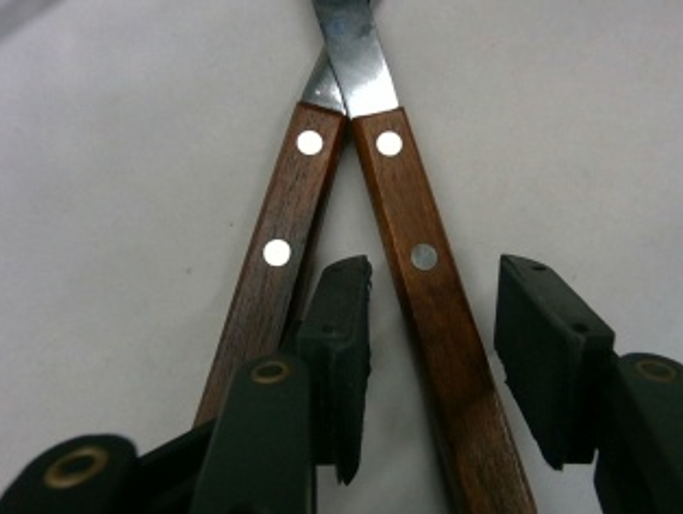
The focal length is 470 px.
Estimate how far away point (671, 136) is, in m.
0.129
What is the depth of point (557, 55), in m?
0.130
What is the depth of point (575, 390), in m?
0.068
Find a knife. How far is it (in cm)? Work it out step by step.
Location: (483, 469)
Opposite edges: (392, 270), (448, 252)
Apparent size = √((448 − 392)² + (270 − 252)²) = 59 px
Actual size ≈ 1.3 cm
Depth = focal length × actual size / apparent size = 470 × 1.3 / 59 = 10.4 cm
